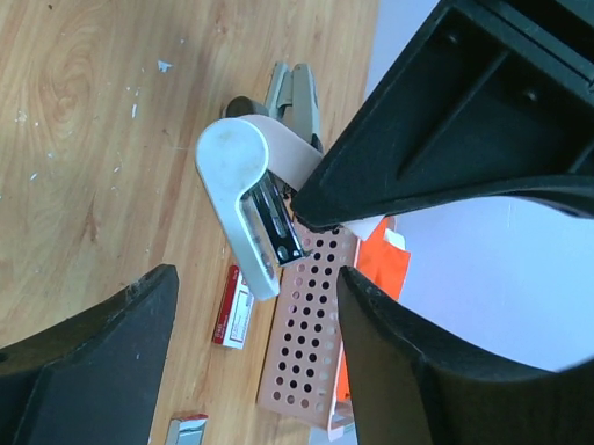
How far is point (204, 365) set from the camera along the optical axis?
0.369 metres

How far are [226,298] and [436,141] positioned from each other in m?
0.275

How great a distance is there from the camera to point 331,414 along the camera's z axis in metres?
0.436

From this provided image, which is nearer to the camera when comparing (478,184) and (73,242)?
(478,184)

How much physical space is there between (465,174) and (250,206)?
0.073 m

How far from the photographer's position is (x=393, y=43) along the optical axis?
783 mm

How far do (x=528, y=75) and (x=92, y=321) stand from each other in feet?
0.440

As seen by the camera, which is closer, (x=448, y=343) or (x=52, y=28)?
(x=448, y=343)

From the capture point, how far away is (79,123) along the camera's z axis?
230 millimetres

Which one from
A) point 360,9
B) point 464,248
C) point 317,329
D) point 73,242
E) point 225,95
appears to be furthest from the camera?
point 360,9

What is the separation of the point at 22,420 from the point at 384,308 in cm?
7.4

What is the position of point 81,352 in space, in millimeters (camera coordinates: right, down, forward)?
(-38, 23, 77)

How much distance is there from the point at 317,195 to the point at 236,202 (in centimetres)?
2.8

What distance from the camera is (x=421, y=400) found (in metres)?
0.067

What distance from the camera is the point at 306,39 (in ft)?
1.683

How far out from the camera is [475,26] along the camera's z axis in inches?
5.14

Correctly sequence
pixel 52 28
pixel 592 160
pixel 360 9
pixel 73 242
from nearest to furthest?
1. pixel 592 160
2. pixel 52 28
3. pixel 73 242
4. pixel 360 9

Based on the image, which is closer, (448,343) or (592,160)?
(448,343)

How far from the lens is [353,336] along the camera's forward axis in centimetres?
12.2

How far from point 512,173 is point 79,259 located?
0.210 meters

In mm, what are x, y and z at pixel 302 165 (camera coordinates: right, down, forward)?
(2, -20, 157)

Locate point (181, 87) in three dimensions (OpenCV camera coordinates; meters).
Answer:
(-0.080, -0.094, 0.307)

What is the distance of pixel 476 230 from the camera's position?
654 mm
